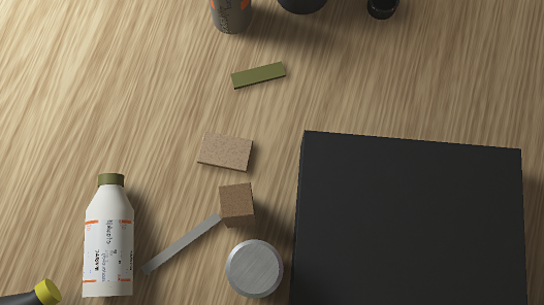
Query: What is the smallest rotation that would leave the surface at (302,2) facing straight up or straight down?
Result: 90 deg.
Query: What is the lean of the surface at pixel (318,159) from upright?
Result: 90 deg.
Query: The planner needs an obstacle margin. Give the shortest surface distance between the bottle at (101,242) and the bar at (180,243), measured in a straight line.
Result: 1.0 cm.
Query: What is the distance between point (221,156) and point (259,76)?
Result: 11.5 cm.
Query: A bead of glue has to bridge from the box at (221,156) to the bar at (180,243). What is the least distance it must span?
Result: 5.5 cm.
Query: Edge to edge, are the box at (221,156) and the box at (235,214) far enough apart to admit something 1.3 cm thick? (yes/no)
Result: Yes.
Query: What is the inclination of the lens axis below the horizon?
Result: 76 deg.
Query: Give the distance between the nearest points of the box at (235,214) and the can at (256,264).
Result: 2.9 cm.
